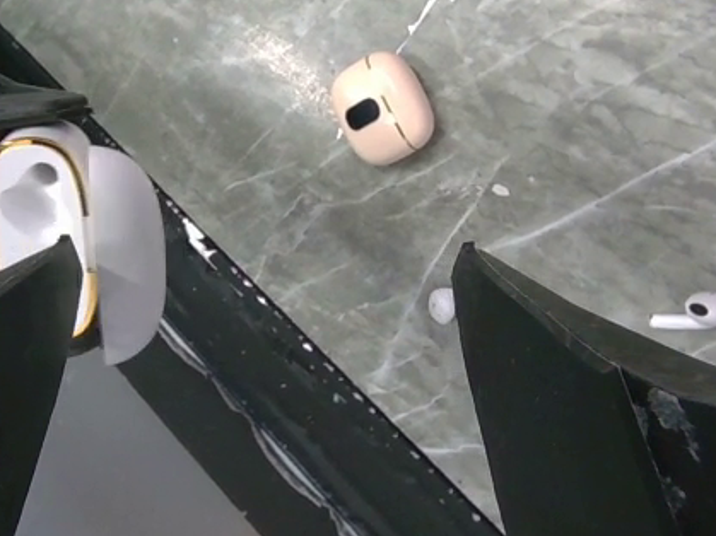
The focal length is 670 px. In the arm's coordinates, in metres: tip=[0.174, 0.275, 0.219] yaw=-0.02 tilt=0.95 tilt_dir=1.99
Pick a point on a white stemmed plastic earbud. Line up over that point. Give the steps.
White stemmed plastic earbud: pixel (691, 314)
Spot straight below the gripper: (499, 200)
Error right in the picture ≈ 0.083 m
Error up in the picture ≈ -0.043 m
Picture right, in the arm's axes = (cos(yaw), sin(yaw)) = (cos(-0.02), sin(-0.02)) = (1.000, -0.020)
Picture up, in the arm's axes = (-sin(yaw), cos(yaw)) = (0.020, 1.000)
Move = error right × picture right + error up × picture up = 0.083 × (1.000, -0.020) + (-0.043) × (0.020, 1.000) = (0.082, -0.045) m
New position = tip + move = (0.174, 0.275) + (0.082, -0.045) = (0.256, 0.230) m
Length of the move = √(0.082² + (-0.045)²) = 0.094 m
Lined up already (within 0.02 m)? 0.094 ≥ 0.02, so no
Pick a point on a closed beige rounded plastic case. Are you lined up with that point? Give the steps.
Closed beige rounded plastic case: pixel (381, 108)
Spot straight below the gripper: (499, 200)
Error right in the picture ≈ -0.050 m
Error up in the picture ≈ 0.045 m
Picture right, in the arm's axes = (cos(yaw), sin(yaw)) = (cos(-0.02), sin(-0.02)) = (1.000, -0.020)
Picture up, in the arm's axes = (-sin(yaw), cos(yaw)) = (0.020, 1.000)
Move = error right × picture right + error up × picture up = -0.050 × (1.000, -0.020) + 0.045 × (0.020, 1.000) = (-0.049, 0.046) m
New position = tip + move = (0.174, 0.275) + (-0.049, 0.046) = (0.125, 0.321) m
Length of the move = √((-0.049)² + 0.046²) = 0.067 m
Lined up (within 0.02 m)? 0.067 ≥ 0.02, so no
